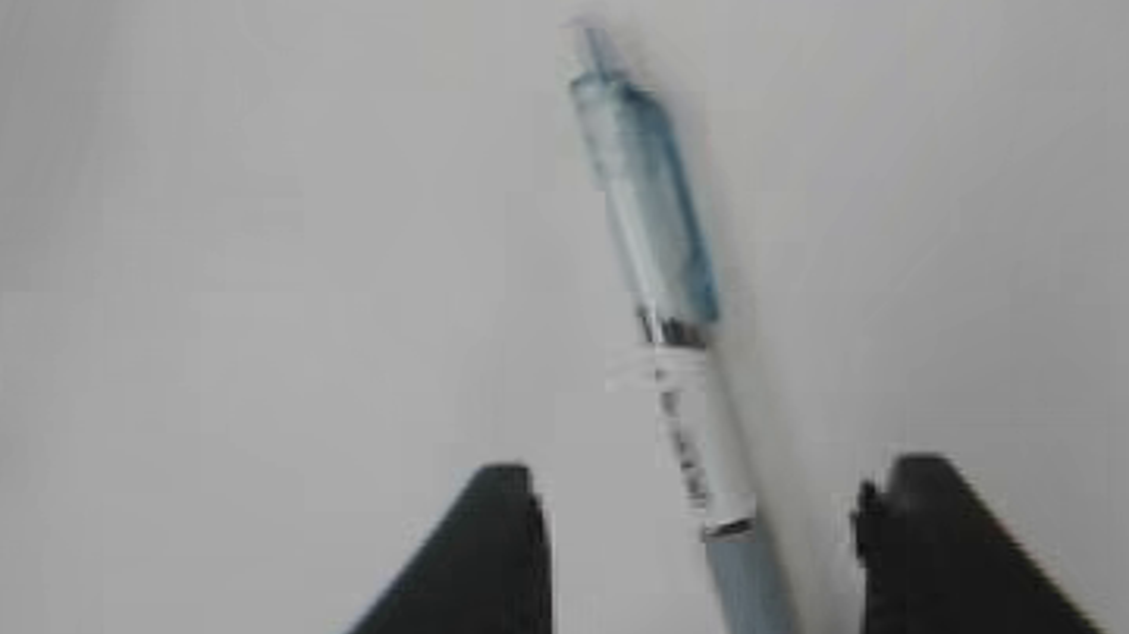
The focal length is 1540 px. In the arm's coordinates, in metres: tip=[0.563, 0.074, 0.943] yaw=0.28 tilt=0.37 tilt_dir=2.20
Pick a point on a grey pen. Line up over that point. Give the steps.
Grey pen: pixel (625, 130)
Where the gripper would land: (799, 255)
Offset right in the picture ~ -0.031 m
Offset up in the picture ~ 0.022 m
Picture right, in the arm's axes = (cos(yaw), sin(yaw)) = (cos(0.28), sin(0.28)) = (0.961, 0.276)
Picture up, in the arm's axes = (-sin(yaw), cos(yaw)) = (-0.276, 0.961)
Move = offset right * picture right + offset up * picture up = -0.031 * (0.961, 0.276) + 0.022 * (-0.276, 0.961) = (-0.036, 0.013) m
New position = tip + move = (0.563, 0.074) + (-0.036, 0.013) = (0.527, 0.087) m
Distance to move = sqrt((-0.036)**2 + 0.013**2) = 0.038 m
Lined up to begin with (within 0.02 m)? 0.038 >= 0.02, so no
